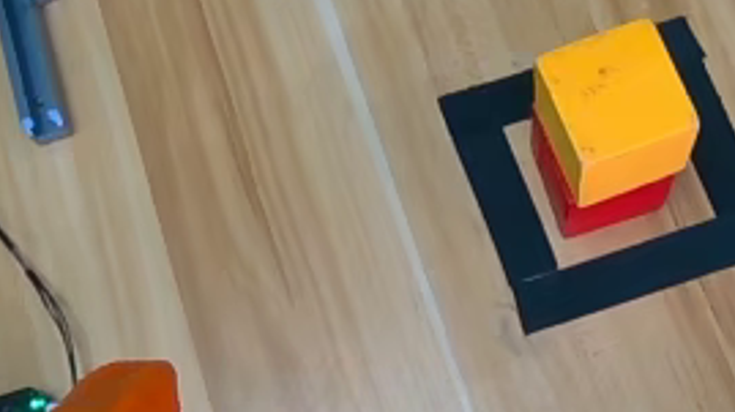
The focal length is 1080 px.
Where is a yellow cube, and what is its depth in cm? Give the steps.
Position in the image: (618, 115)
Edge pixels: (587, 40), (645, 185)
Size in pixels = √((645 - 587)² + (185 - 40)²) = 156 px
Physical size ≈ 5.0 cm
Depth = focal length × physical size / size in pixels = 1080 × 5.0 / 156 = 34.6 cm
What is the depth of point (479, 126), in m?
0.42
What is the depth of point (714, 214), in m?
0.40
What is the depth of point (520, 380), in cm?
39.4
